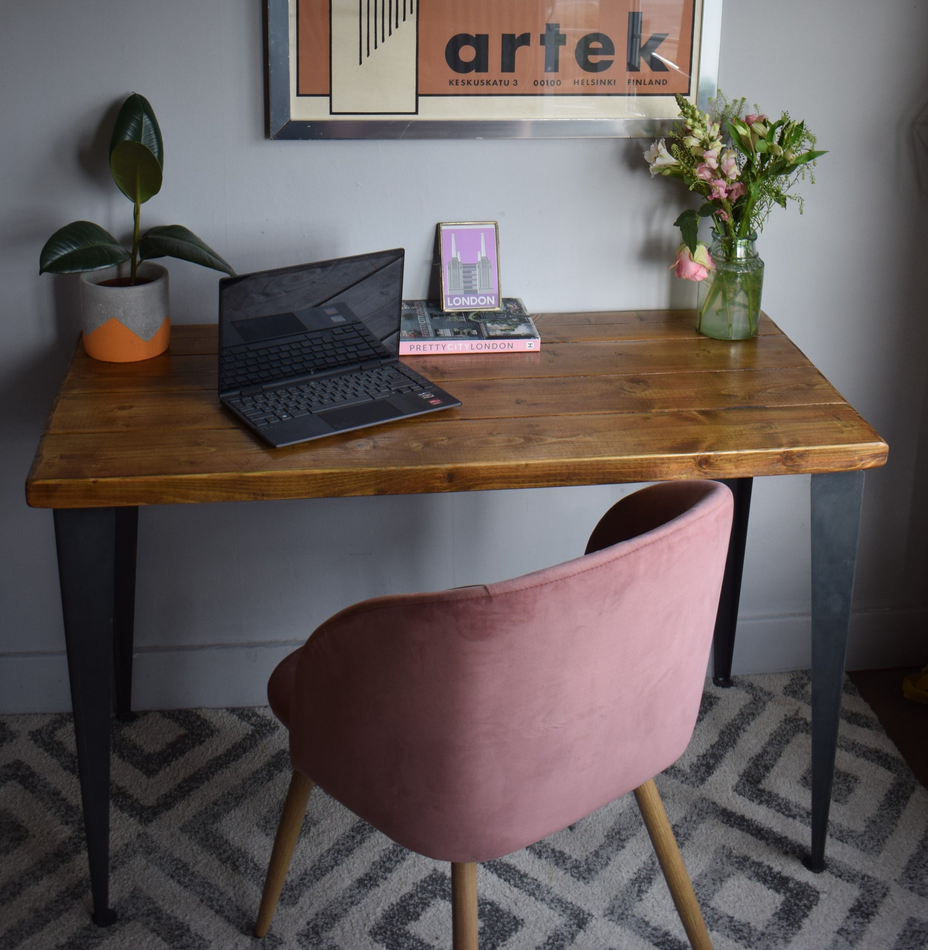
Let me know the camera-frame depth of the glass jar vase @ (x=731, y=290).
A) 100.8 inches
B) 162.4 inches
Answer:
A
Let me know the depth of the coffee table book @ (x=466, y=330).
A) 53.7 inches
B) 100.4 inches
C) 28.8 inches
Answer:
B
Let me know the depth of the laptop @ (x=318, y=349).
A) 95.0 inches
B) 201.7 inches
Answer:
A
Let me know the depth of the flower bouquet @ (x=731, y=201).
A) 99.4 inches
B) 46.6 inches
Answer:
A
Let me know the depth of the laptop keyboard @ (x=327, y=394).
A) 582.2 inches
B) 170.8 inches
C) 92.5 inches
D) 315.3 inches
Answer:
C
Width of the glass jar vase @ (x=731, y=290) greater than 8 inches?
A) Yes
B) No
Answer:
B
